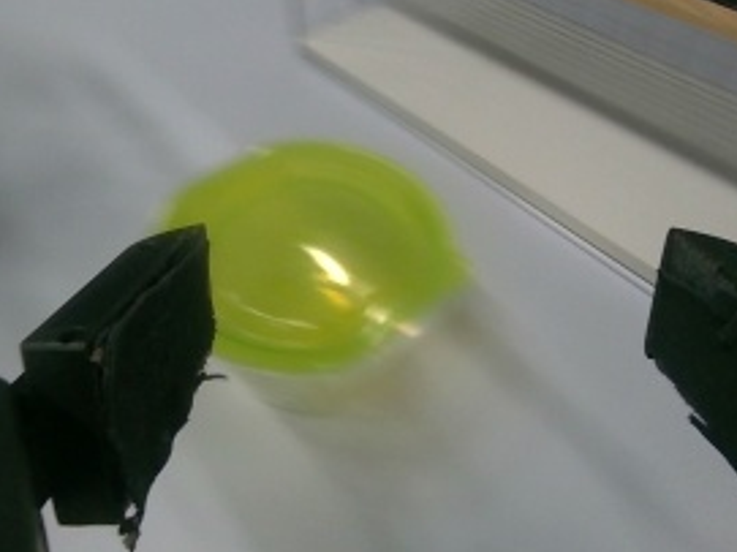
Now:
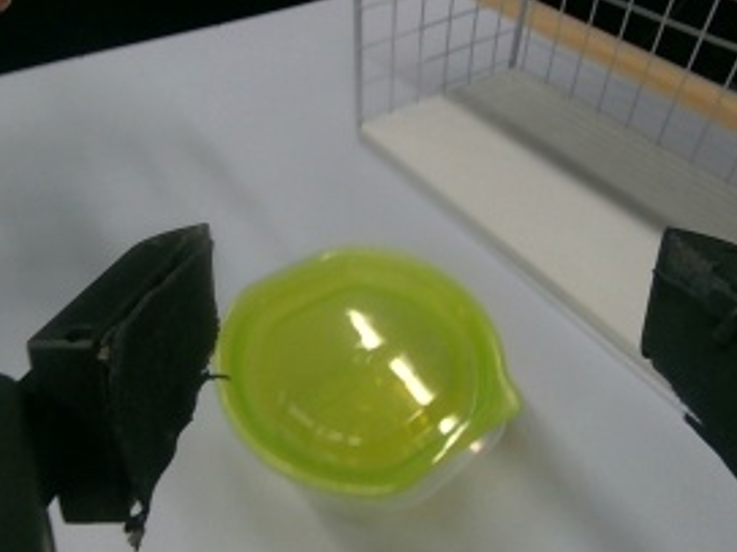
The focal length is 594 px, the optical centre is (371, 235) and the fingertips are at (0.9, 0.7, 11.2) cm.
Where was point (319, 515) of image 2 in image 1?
[277, 413]
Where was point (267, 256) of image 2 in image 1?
[200, 160]
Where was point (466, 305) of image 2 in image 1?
[410, 193]
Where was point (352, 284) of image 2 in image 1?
[289, 175]
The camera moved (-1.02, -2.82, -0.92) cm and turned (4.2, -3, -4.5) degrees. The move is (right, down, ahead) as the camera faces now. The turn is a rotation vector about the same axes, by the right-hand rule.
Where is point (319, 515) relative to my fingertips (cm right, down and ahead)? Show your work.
Match in image 1: (277, 413)
Lens distortion: small
With the camera's turn undone = (277, 413) rotated by (-4.2, 3, 4.5) degrees = (291, 453)
Shift in y = 453 - 515 = -62 px
Pixels from centre = 453 - 235 = 218 px
Depth = (focal length · move down - pixels from centre · move ahead) / shift = (594 · (-2.82) - 218 · (-0.92)) / (-62) = (-1675.08 - (-200.56)) / (-62) = -1474.52 / (-62) = 23.8 cm
Right of the camera = (x - centre x) · depth / focal length = (319 - 371) · 23.8 / 594 = -2.1 cm
Down from the camera = (y - centre y) · depth / focal length = (515 - 235) · 23.8 / 594 = 11.2 cm
From the fingertips = (right, down, depth) - fingertips = (-2.1, 11.2, 23.8) - (0.9, 0.7, 11.2) = (-3.0, 10.5, 12.6) cm
Between the fingers? no
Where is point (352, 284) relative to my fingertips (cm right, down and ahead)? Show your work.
Match in image 1: (289, 175)
Lens distortion: small
With the camera's turn undone = (289, 175) rotated by (-4.2, 3, 4.5) degrees = (324, 214)
Shift in y = 214 - 284 = -70 px
Pixels from centre = 214 - 235 = -21 px
Depth = (focal length · move down - pixels from centre · move ahead) / shift = (594 · (-2.82) - (-21) · (-0.92)) / (-70) = (-1675.08 - 19.32) / (-70) = -1694.4 / (-70) = 24.2 cm
Right of the camera = (x - centre x) · depth / focal length = (352 - 371) · 24.2 / 594 = -0.8 cm
Down from the camera = (y - centre y) · depth / focal length = (284 - 235) · 24.2 / 594 = 2.0 cm
From the fingertips = (right, down, depth) - fingertips = (-0.8, 2.0, 24.2) - (0.9, 0.7, 11.2) = (-1.7, 1.3, 13.0) cm
Between the fingers? no
